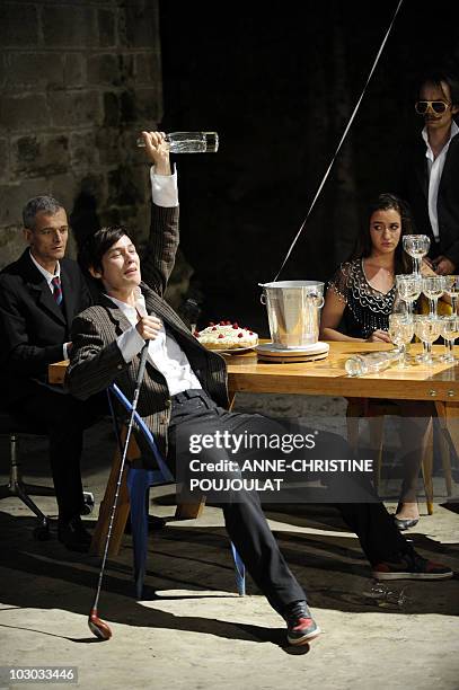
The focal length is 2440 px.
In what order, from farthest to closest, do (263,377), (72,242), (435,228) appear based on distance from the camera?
(72,242)
(435,228)
(263,377)

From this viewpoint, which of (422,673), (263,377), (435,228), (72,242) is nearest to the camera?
(422,673)

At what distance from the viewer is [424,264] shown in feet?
30.7

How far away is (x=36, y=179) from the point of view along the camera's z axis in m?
12.1

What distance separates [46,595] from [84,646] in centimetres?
78

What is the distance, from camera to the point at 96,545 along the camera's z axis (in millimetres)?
8482

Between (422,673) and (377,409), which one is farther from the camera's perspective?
(377,409)

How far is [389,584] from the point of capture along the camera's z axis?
7.80 m

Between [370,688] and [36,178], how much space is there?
6.07 meters

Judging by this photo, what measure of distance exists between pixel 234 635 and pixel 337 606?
489 mm

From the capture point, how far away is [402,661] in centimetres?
678

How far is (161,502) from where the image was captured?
373 inches

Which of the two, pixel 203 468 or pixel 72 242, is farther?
pixel 72 242

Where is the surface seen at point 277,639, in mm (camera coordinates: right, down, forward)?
(142, 861, 7114)

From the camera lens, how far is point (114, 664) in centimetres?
682

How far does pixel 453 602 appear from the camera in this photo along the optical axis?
24.6 feet

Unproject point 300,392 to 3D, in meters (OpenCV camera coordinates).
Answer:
(0.23, 0.15, 7.75)

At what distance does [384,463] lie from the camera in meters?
9.96

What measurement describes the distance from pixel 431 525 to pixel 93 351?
1.66 meters

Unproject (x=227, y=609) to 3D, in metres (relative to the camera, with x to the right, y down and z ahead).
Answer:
(-0.01, 0.82, 7.56)

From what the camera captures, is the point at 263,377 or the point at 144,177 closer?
the point at 263,377

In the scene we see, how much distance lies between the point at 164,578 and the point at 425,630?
1.21m

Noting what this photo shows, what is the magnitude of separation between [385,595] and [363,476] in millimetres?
436
